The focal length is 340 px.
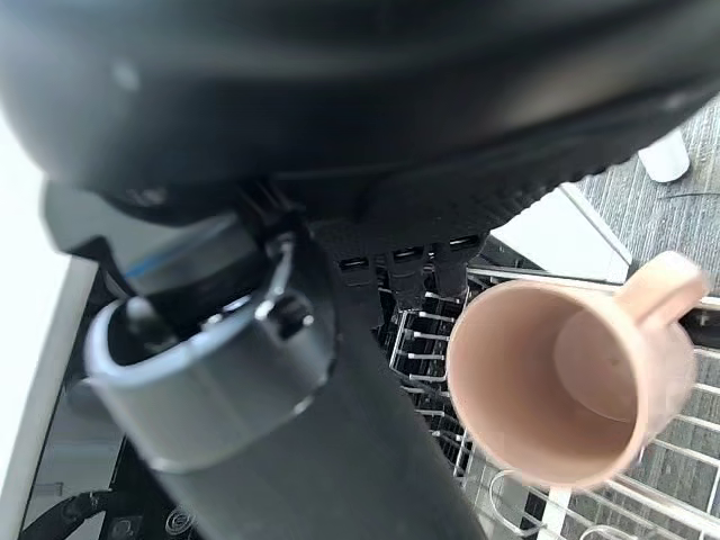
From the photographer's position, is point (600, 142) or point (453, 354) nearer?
point (600, 142)

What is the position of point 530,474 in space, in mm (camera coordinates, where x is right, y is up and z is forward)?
(77, -87, 153)

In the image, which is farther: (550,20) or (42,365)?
(42,365)

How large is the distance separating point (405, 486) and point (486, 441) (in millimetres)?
118

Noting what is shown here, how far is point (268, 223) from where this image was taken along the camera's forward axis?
2.31 inches

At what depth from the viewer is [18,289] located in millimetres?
130

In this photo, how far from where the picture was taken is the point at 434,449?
0.08 metres

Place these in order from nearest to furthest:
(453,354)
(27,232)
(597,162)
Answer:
(597,162) → (27,232) → (453,354)

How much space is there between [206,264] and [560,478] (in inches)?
7.04

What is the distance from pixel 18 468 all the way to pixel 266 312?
182 mm

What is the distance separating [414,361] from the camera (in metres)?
0.36

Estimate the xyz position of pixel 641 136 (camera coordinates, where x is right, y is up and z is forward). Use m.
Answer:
(0.051, 0.026, 0.062)

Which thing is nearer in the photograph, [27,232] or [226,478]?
[226,478]

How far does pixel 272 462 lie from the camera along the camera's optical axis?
6.0 centimetres

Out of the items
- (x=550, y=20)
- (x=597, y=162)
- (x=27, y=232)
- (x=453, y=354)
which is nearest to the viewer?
(x=550, y=20)

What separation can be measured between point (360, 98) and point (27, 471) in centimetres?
21.2

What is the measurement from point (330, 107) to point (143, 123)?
25mm

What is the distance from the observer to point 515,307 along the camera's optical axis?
18.4 cm

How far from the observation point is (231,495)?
0.206 ft

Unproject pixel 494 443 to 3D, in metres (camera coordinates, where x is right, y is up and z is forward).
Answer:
(0.067, -0.081, 0.169)

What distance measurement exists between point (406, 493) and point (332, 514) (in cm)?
1.6

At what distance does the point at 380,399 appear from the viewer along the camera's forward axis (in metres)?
0.07

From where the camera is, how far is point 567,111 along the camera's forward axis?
0.06 m
